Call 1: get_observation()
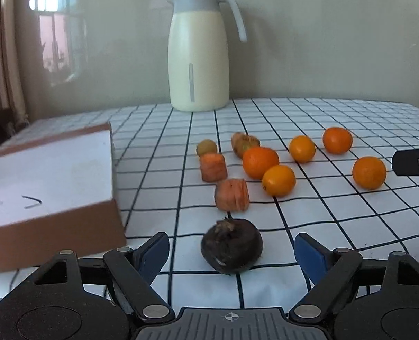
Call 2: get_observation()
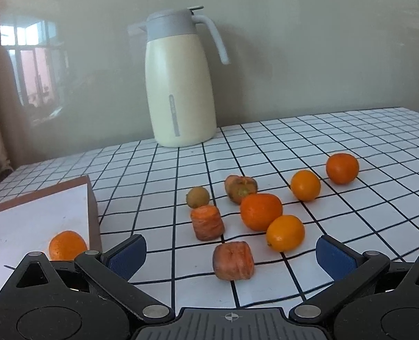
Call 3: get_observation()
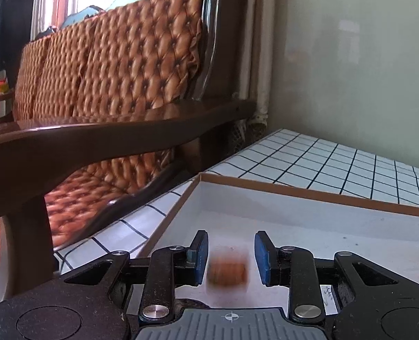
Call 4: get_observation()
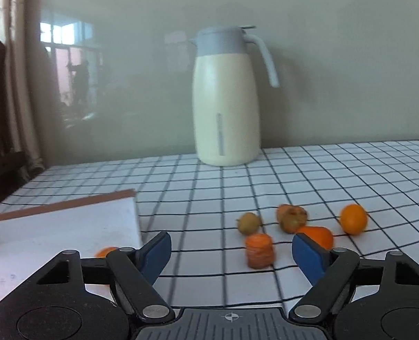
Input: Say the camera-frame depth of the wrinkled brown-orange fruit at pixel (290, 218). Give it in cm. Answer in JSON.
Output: {"estimate_cm": 26.7}
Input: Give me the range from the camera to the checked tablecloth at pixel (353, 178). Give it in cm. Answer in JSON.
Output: {"estimate_cm": 39.5}
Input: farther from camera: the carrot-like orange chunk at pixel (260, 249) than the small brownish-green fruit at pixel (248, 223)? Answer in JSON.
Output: {"estimate": false}
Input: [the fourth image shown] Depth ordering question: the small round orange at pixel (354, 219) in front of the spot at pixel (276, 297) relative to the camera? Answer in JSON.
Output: {"estimate": false}
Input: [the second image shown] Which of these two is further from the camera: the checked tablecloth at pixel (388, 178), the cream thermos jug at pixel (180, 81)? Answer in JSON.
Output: {"estimate": "cream thermos jug"}
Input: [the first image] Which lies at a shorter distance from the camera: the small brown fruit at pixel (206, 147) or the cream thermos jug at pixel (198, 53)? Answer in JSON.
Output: {"estimate": "small brown fruit"}
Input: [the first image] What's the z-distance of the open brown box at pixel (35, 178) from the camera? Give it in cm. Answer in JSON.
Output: {"estimate_cm": 31.1}
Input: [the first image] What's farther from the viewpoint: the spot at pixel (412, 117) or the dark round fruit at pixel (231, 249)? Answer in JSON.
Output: {"estimate": "spot at pixel (412, 117)"}
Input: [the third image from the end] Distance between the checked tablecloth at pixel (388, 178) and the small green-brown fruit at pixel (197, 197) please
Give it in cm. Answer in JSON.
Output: {"estimate_cm": 25.1}
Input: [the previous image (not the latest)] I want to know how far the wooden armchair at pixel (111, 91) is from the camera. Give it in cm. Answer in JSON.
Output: {"estimate_cm": 65.8}
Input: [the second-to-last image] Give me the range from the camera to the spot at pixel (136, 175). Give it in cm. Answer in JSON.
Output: {"estimate_cm": 61.9}
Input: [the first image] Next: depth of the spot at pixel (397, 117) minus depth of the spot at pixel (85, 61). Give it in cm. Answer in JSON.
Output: {"estimate_cm": -11.7}
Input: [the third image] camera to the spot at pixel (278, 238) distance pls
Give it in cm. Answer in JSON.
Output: {"estimate_cm": 24.7}
